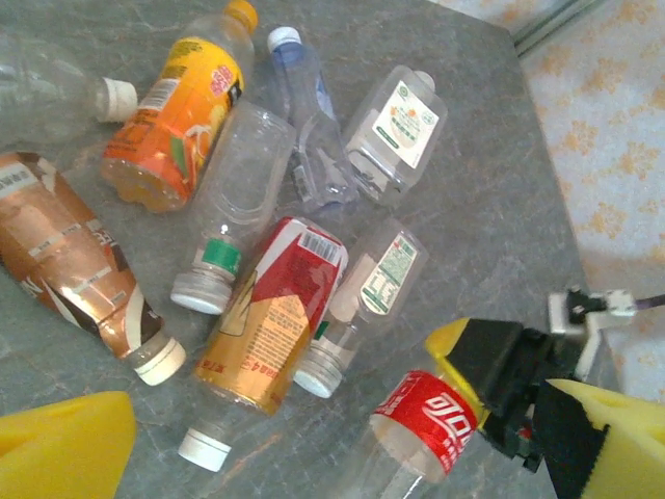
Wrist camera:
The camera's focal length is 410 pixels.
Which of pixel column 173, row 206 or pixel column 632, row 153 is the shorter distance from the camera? Pixel column 173, row 206 is nearer.
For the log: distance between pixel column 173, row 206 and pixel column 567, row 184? Estimated: 0.648 m.
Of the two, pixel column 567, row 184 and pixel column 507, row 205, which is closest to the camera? That would be pixel column 507, row 205.
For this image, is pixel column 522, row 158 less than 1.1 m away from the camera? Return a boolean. True
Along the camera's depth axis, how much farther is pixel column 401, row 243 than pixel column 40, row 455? Around 0.298 m deeper.
